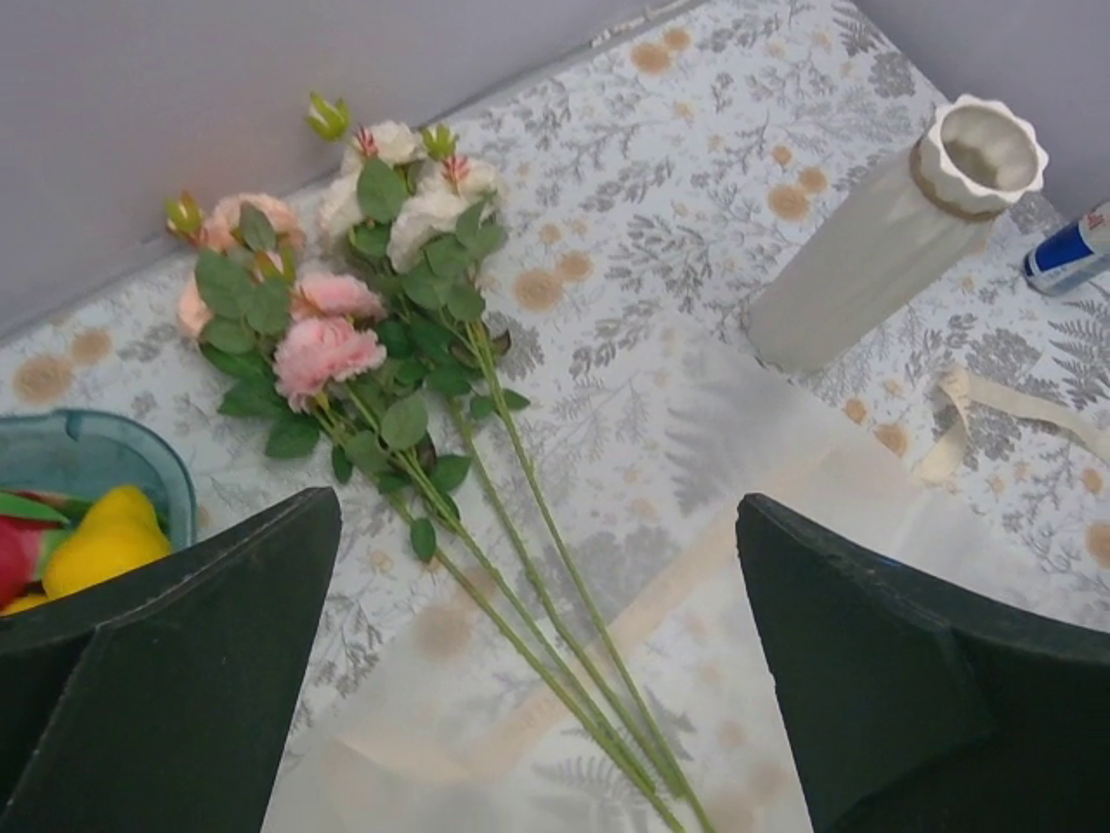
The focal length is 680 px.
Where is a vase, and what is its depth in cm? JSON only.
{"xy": [923, 209], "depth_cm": 39.1}
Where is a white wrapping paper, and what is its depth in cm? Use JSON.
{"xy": [453, 738], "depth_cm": 46.5}
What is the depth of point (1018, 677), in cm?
6.2
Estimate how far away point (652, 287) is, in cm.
59.5
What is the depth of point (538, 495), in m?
0.500
